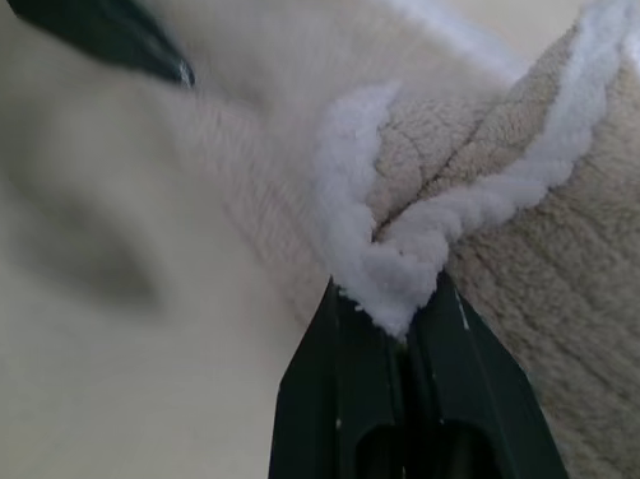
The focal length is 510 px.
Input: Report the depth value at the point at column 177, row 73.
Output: 4.8 inches
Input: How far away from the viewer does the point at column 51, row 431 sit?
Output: 5.1 inches
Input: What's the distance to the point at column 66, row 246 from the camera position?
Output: 6.0 inches
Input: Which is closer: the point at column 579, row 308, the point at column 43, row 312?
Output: the point at column 579, row 308
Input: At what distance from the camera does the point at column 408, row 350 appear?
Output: 2.6 inches
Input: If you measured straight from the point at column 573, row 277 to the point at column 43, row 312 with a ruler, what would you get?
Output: 5.3 inches
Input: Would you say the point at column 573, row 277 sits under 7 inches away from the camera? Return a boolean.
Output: true
